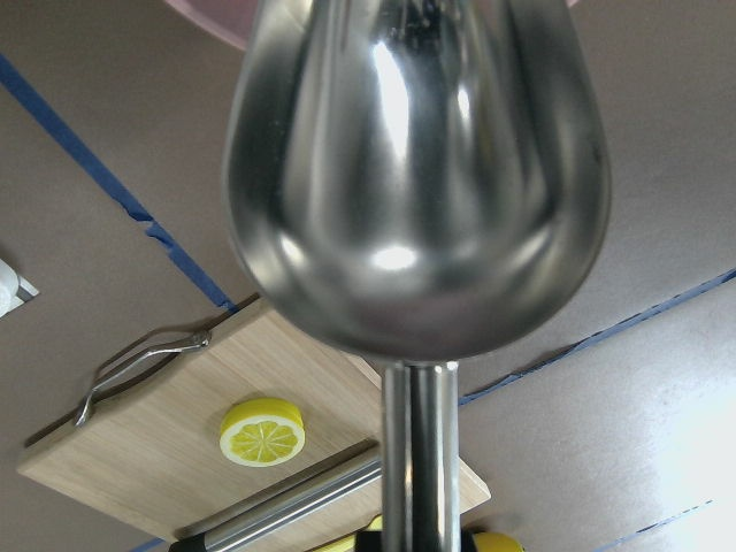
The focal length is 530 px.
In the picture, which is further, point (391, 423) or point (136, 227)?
point (136, 227)

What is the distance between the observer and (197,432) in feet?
1.257

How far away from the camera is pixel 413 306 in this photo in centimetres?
11.0

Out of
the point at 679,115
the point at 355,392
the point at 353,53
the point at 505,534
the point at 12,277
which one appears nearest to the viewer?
the point at 353,53

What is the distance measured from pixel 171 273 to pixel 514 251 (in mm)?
259

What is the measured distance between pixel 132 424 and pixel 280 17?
339 millimetres

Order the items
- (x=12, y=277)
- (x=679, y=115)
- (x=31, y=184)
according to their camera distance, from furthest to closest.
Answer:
(x=679, y=115)
(x=12, y=277)
(x=31, y=184)

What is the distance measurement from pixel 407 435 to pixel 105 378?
0.978 feet

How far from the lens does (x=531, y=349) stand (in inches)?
16.66

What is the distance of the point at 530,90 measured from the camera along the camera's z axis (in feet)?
0.351

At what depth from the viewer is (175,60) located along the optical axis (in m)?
0.253

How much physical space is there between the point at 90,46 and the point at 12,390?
0.238 metres

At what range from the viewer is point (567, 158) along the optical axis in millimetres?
111

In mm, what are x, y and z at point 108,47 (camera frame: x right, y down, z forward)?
(-120, -105, 245)

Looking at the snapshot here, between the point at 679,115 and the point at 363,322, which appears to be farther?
the point at 679,115

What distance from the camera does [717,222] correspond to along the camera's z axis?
1.245 ft

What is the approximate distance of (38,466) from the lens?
37.1cm

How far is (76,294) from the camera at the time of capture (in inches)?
12.53

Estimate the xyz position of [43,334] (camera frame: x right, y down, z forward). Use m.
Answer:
(-0.203, 0.037, 0.330)

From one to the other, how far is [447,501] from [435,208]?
6.3cm

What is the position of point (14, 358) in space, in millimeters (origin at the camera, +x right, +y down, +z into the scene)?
(-226, 53, 337)

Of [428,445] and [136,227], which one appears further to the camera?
[136,227]

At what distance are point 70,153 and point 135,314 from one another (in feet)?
0.355
